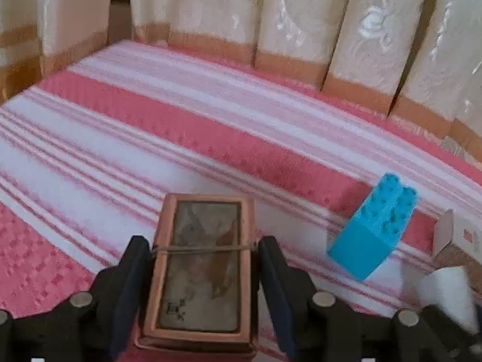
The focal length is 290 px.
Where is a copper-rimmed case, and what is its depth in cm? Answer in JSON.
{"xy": [201, 299], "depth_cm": 9.5}
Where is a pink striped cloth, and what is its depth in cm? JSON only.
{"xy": [39, 197], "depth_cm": 17.4}
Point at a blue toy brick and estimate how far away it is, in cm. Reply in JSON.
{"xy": [369, 236], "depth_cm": 14.0}
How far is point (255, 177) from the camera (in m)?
0.215
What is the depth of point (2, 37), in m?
0.387
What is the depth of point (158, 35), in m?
0.399
